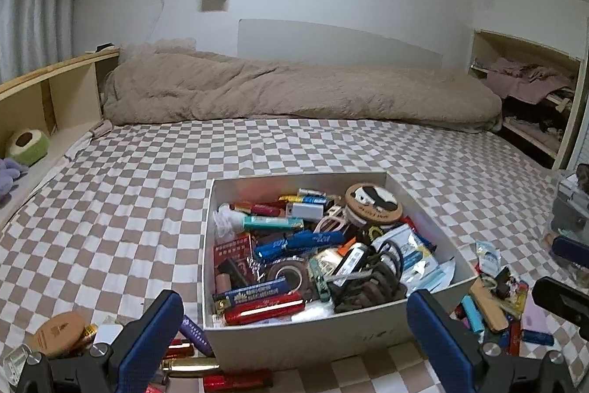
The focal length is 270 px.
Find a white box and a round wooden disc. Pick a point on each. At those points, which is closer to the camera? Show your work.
White box: pixel (289, 344), depth ≈ 23.7 cm
Round wooden disc: pixel (372, 202), depth ≈ 41.0 cm
Comparison: 23.7 < 41.0
Answer: white box
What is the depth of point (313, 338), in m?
0.237
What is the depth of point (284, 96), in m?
0.970
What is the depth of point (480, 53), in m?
1.154
